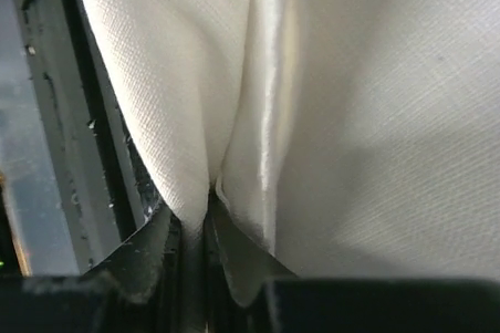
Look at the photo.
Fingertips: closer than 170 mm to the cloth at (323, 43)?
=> Yes
